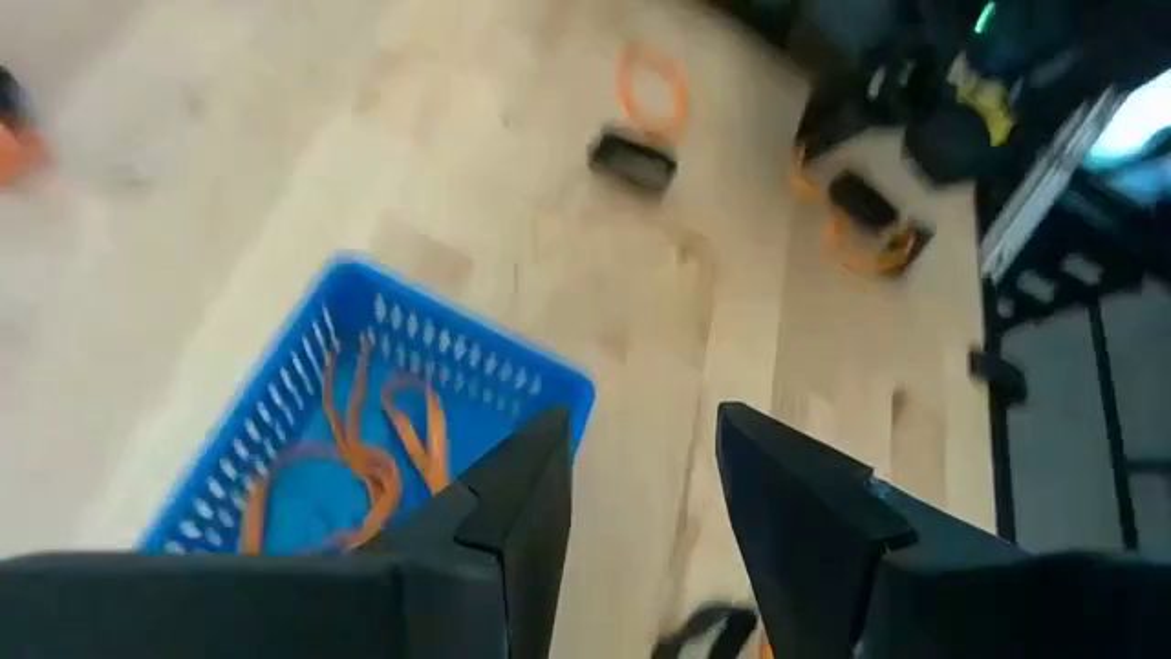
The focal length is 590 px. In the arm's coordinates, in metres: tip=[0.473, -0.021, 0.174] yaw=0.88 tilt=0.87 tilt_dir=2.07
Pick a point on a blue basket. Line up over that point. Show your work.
Blue basket: at (498, 378)
Spot straight below the gripper: (450, 537)
Gap right in the picture ≈ 0.007 m
Gap up in the picture ≈ 0.063 m
Picture right, in the arm's axes = (cos(yaw), sin(yaw)) = (cos(0.88), sin(0.88)) = (0.637, 0.771)
Picture up, in the arm's axes = (-sin(yaw), cos(yaw)) = (-0.771, 0.637)
Move = gap right × picture right + gap up × picture up = 0.007 × (0.637, 0.771) + 0.063 × (-0.771, 0.637) = (-0.044, 0.046) m
Goal = tip + move = (0.473, -0.021) + (-0.044, 0.046) = (0.429, 0.025) m
Length of the move = √((-0.044)² + 0.046²) = 0.064 m
Lined up before moving (within 0.02 m)? 0.064 ≥ 0.02, so no
